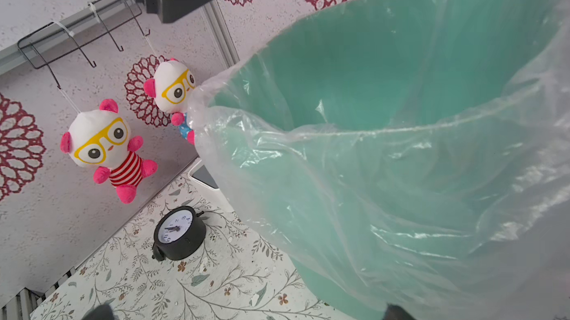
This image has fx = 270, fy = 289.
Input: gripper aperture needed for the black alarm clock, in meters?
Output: 0.096 m
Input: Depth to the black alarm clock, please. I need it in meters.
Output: 0.489 m
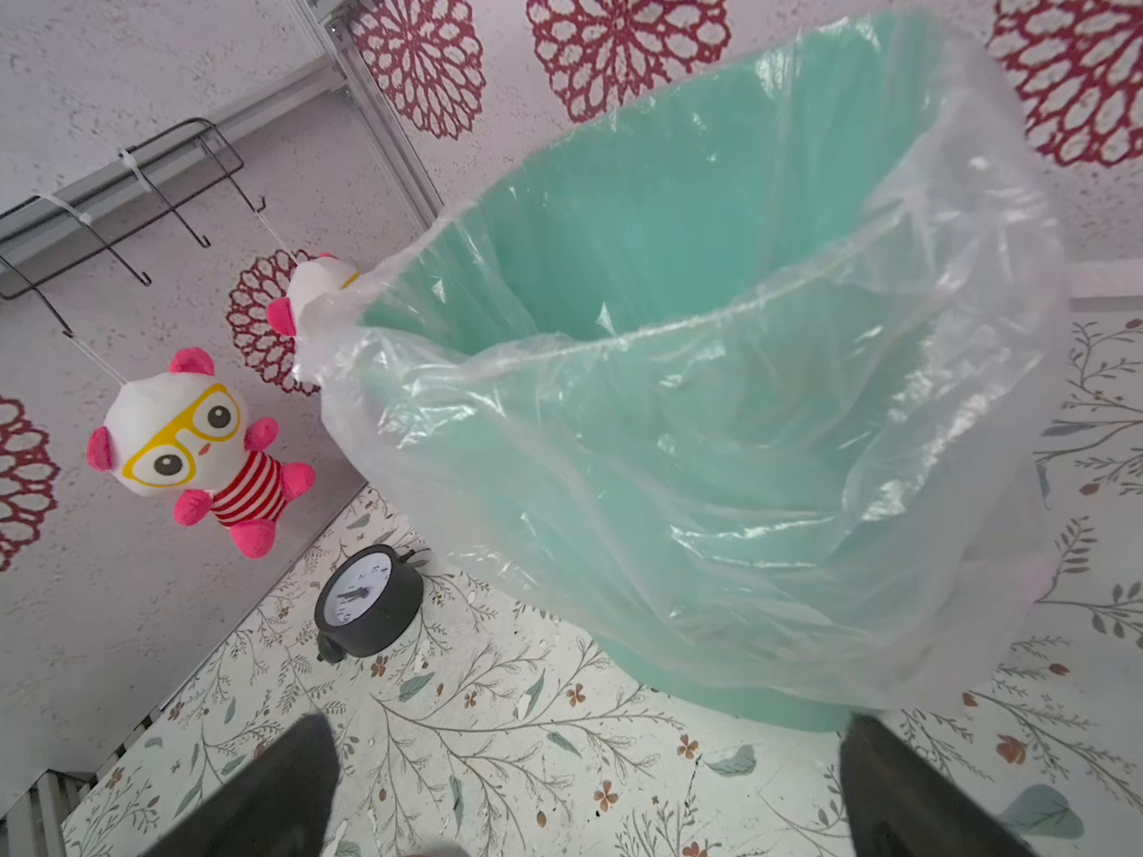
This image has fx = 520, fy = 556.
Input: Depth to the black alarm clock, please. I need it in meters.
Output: 0.443 m
